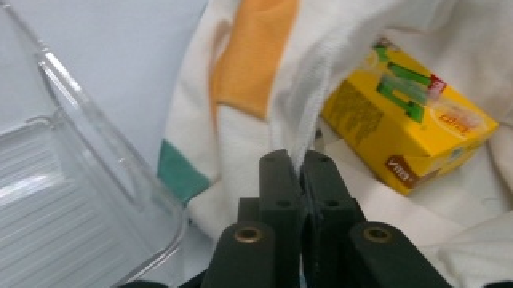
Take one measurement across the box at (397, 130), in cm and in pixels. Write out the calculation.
True size ≈ 7.4 cm
Endpoints: (369, 165), (440, 79)
Apparent size = sqrt((440 - 369)^2 + (165 - 79)^2) = 112 px
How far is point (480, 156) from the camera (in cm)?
24.1
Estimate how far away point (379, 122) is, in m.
0.202
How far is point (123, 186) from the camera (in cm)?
19.3
